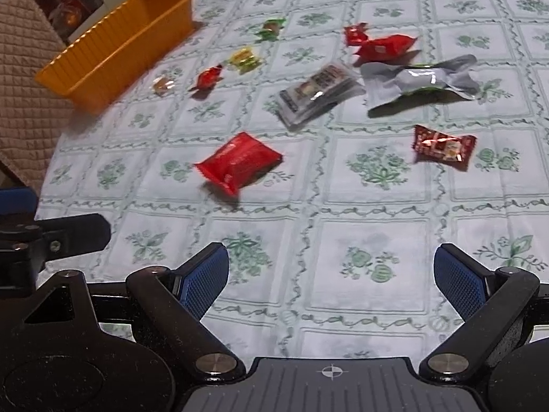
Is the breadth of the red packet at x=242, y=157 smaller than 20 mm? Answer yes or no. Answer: No.
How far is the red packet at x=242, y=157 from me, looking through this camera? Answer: Depth: 338 mm.
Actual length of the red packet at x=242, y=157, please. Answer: I make the red packet at x=242, y=157 about 56 mm.
